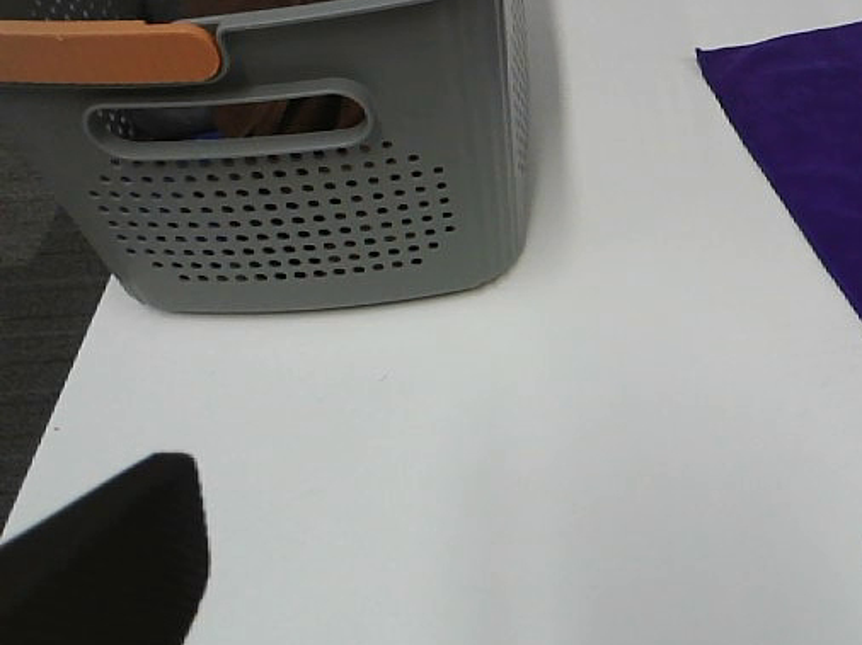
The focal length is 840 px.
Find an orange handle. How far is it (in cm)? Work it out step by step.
Position in the image: (103, 53)
Endpoints: (111, 21), (111, 85)
Apparent size = 85 - 21 = 64 px
True size ≈ 2.4 cm
Depth = focal length * true size / apparent size = 840 * 2.4 / 64 = 31.5 cm
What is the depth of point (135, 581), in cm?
10.0
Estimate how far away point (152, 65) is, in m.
0.32
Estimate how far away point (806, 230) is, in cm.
47.0
